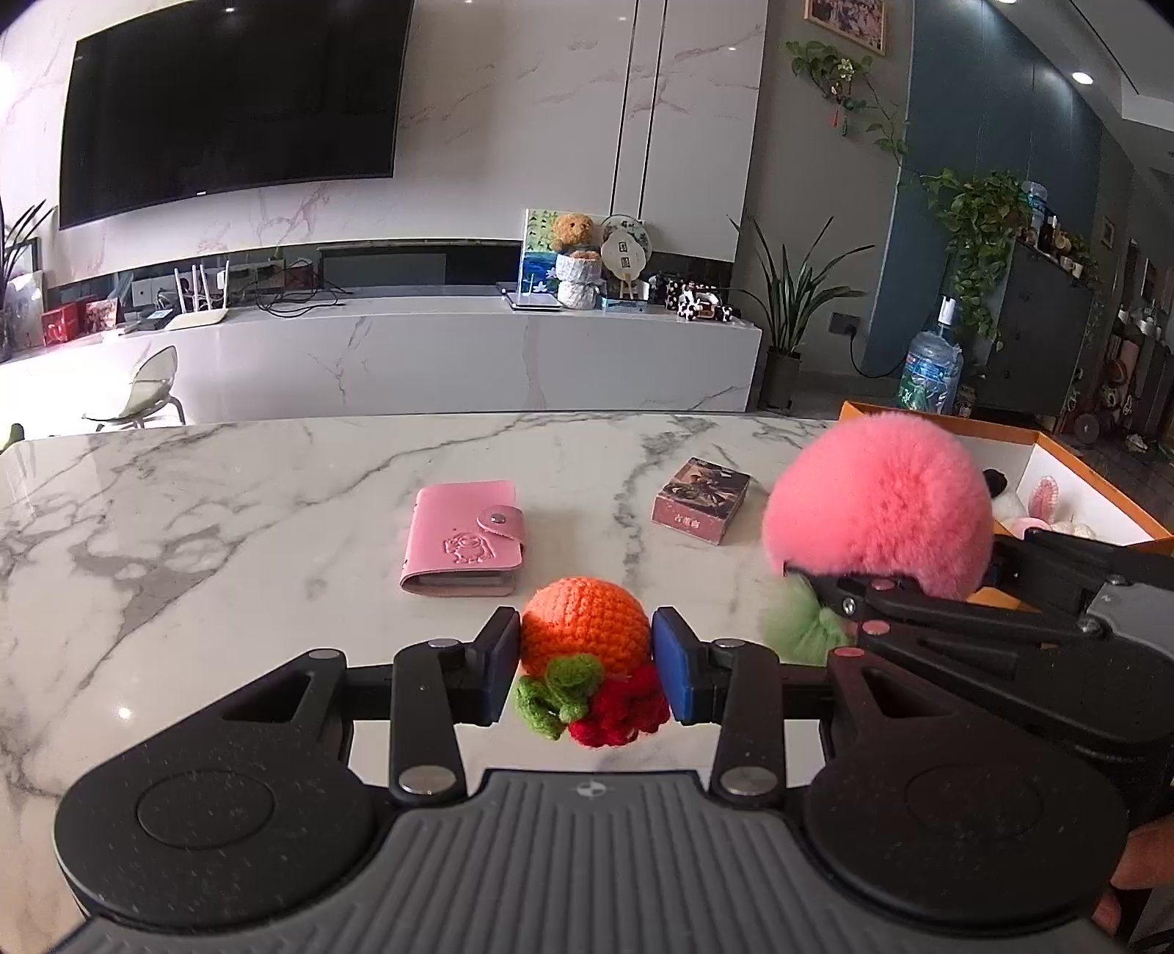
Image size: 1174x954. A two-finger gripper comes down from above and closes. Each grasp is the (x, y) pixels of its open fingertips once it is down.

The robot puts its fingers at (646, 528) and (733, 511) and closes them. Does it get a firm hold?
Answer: No

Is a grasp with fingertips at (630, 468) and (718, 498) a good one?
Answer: No

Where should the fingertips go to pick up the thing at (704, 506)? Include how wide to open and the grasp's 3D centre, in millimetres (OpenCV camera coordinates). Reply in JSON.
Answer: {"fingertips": [[642, 503], [743, 536]], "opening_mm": 84, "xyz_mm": [79, 22, 418]}

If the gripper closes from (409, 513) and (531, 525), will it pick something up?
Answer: Yes

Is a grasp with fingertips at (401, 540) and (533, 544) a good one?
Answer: Yes

